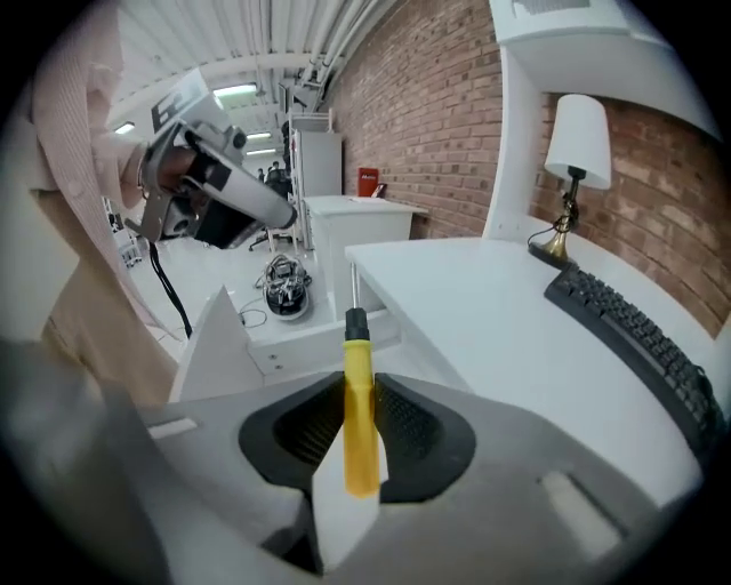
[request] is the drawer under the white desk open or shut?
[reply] the drawer is pulled open.
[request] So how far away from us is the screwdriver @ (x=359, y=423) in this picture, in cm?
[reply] 9.7
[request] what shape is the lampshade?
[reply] it's a cone with the top cut off, a bit wider at the bottom.
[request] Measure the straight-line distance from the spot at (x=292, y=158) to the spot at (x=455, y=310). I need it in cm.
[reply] 253.7
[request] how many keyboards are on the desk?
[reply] just one
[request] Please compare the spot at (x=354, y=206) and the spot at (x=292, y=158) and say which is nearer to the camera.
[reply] spot at (x=354, y=206)
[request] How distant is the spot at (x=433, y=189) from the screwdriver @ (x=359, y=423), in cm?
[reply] 106.2
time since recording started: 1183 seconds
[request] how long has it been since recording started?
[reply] it's been 1183 seconds since recording started.
